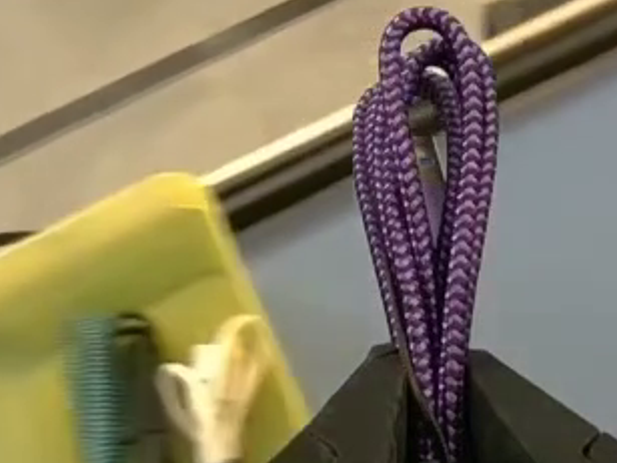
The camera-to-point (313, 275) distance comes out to 31.7 cm.
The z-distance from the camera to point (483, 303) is 29.0 cm.
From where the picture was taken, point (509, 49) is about 35.6 cm away.
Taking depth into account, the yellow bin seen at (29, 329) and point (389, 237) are 24.1 cm apart.
